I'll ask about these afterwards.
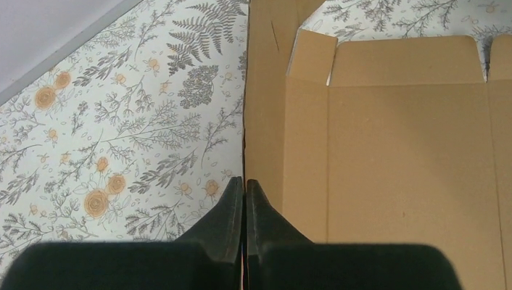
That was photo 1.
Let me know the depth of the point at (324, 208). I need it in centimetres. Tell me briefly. It's about 37.4 cm away.
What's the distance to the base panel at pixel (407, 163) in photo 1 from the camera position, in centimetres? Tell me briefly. 36.6 cm, roughly.
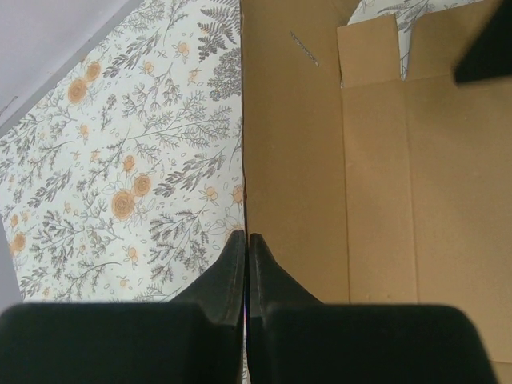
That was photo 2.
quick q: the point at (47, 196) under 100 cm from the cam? Yes
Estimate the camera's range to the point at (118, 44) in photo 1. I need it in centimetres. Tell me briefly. I'd estimate 48.3 cm.
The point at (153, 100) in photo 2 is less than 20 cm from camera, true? No
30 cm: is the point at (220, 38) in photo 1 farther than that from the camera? Yes
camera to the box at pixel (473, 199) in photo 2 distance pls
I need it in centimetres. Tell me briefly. 29.4 cm, roughly.
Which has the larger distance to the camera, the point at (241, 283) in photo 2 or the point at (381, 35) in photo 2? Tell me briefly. The point at (381, 35) in photo 2 is more distant.
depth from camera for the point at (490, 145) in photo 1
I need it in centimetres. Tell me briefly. The camera is 35.2 cm from the point at (490, 145) in photo 1.
